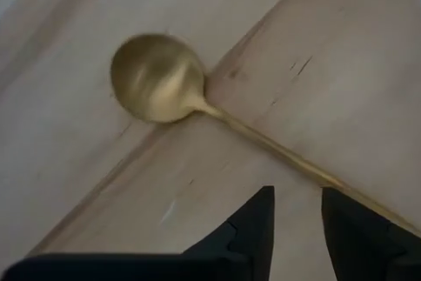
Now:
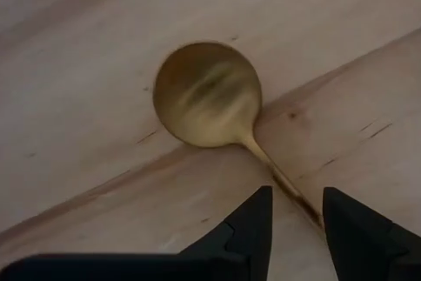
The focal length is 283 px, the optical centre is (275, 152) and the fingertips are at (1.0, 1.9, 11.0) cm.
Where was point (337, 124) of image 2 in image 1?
[270, 70]
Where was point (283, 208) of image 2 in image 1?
[250, 151]
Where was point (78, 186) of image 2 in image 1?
[85, 187]
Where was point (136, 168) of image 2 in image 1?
[126, 156]
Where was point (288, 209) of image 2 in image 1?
[255, 150]
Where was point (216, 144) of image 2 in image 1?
[181, 116]
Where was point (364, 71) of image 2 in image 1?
[277, 21]
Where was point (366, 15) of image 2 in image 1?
out of view
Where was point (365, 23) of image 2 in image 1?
out of view
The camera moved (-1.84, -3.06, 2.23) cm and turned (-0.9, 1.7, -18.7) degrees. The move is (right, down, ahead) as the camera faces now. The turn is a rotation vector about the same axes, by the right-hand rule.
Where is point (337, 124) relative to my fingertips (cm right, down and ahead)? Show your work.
Same point in image 1: (270, 70)
Lens distortion: small
With the camera's turn undone = (270, 70) rotated by (0.9, -1.7, 18.7) degrees = (289, 67)
Disparity in y = 67 − 124 = -57 px
Pixels from centre = 67 − 152 = -85 px
Depth = (focal length × move down − pixels from centre × move ahead) ÷ disparity = (283 × (-3.06) − (-85) × 2.23) ÷ (-57) = (-865.98 − (-189.55)) ÷ (-57) = -676.43 ÷ (-57) = 11.9 cm
Right of the camera = (x − centre x) × depth ÷ focal length = (337 − 275) × 11.9 ÷ 283 = 2.6 cm
Down from the camera = (y − centre y) × depth ÷ focal length = (124 − 152) × 11.9 ÷ 283 = -1.2 cm
From the fingertips = (right, down, depth) − fingertips = (2.6, -1.2, 11.9) − (1.0, 1.9, 11.0) = (1.6, -3.1, 0.9) cm
If I closed now, would that point be between the fingertips? no
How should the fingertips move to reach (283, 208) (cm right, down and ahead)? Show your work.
Same point in image 1: (250, 151)
Lens distortion: small
With the camera's turn undone = (250, 151) rotated by (0.9, -1.7, 18.7) degrees = (244, 137)
Disparity in y = 137 − 208 = -71 px
Pixels from centre = 137 − 152 = -15 px
Depth = (focal length × move down − pixels from centre × move ahead) ÷ disparity = (283 × (-3.06) − (-15) × 2.23) ÷ (-71) = (-865.98 − (-33.45)) ÷ (-71) = -832.53 ÷ (-71) = 11.7 cm
Right of the camera = (x − centre x) × depth ÷ focal length = (283 − 275) × 11.7 ÷ 283 = 0.3 cm
Down from the camera = (y − centre y) × depth ÷ focal length = (208 − 152) × 11.7 ÷ 283 = 2.3 cm
From the fingertips = (right, down, depth) − fingertips = (0.3, 2.3, 11.7) − (1.0, 1.9, 11.0) = (-0.7, 0.4, 0.7) cm
If I closed now, would that point be between the fingertips? maybe
